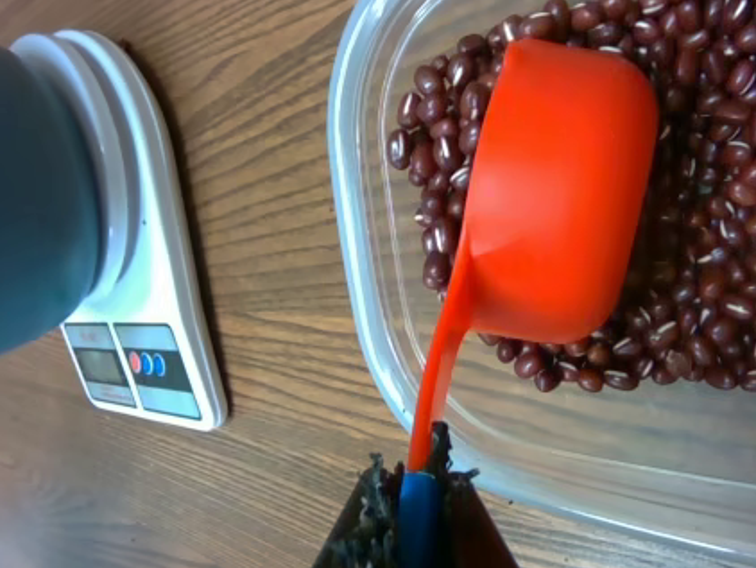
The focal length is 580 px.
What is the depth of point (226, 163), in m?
0.278
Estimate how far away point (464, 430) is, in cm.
21.8
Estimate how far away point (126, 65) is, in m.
0.286
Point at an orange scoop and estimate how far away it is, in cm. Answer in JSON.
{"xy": [563, 162], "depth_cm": 10.7}
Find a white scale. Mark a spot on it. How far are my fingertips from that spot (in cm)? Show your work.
Where the fingertips would meet: at (431, 501), depth ≈ 9.5 cm
White scale: at (137, 335), depth ≈ 32.0 cm
Ahead = object depth − fingertip depth = 32.0 − 9.5 = 22.5 cm
Right of the fingertips ≈ -16.3 cm
Down from the fingertips ≈ -0.8 cm
Distance = √(ahead² + right² + down²) = √(22.5² + (-16.3)² + (-0.8)²) = 27.8 cm
